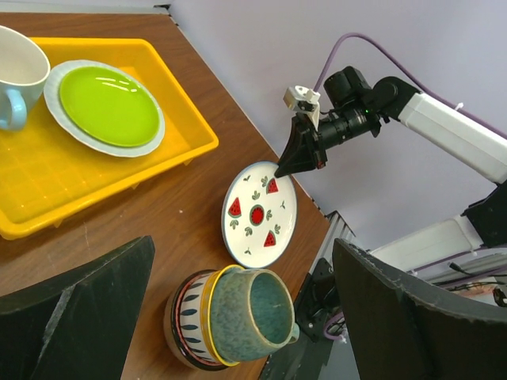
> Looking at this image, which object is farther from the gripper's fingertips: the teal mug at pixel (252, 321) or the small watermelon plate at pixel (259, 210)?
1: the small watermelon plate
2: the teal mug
1: the small watermelon plate
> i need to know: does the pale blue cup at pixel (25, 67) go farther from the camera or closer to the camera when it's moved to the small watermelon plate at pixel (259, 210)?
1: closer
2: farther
2: farther
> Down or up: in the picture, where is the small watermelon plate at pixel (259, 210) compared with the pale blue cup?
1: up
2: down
2: down
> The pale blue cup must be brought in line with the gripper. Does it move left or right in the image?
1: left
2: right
2: right
